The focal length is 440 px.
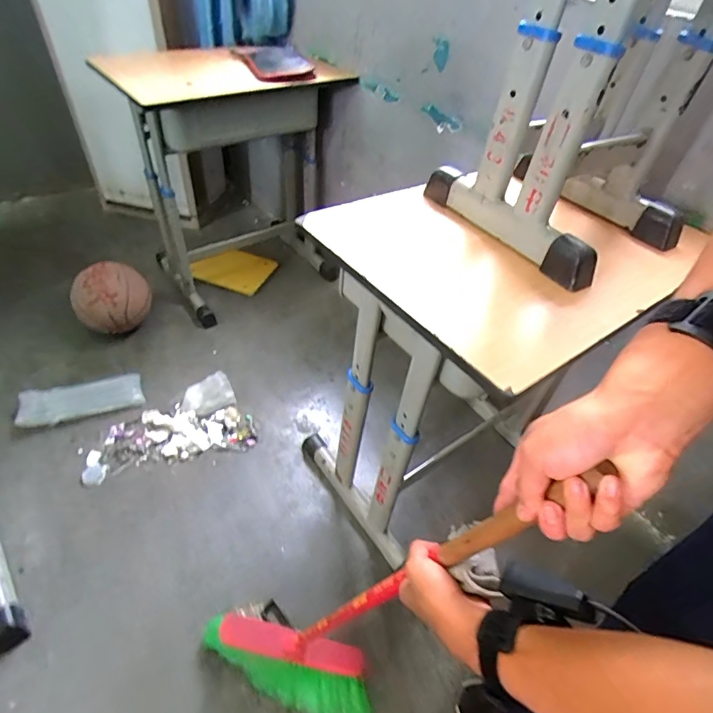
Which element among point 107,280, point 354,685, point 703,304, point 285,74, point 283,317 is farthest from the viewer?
point 283,317

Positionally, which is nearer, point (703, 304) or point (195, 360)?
point (703, 304)

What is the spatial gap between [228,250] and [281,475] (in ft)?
2.932

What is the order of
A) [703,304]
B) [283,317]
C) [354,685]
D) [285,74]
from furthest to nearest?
[283,317], [285,74], [354,685], [703,304]

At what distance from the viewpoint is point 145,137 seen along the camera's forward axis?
53.79 inches

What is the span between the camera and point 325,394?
1.391 meters

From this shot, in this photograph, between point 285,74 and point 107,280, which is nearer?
point 285,74

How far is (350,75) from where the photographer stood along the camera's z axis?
1.317 m

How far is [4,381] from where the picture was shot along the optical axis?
4.468 feet

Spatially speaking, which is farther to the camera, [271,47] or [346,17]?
[271,47]

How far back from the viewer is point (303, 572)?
3.427ft

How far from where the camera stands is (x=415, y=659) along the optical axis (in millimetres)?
923

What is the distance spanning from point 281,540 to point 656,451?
3.183 feet

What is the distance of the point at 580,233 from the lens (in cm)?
77.4

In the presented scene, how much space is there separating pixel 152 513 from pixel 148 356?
1.889ft

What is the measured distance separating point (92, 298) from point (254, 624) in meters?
1.088

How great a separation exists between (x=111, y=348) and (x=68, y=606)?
0.826 metres

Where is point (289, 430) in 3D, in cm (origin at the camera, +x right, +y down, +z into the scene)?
(-19.3, 21.5, 128.2)

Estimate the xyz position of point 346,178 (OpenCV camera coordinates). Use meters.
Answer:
(-0.035, -0.632, 1.575)

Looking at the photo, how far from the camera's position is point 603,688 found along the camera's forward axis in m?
0.252

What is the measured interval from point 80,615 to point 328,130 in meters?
1.466

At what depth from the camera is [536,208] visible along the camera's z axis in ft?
2.128

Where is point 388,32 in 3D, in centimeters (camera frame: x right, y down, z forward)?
(8.7, -88.5, 121.0)
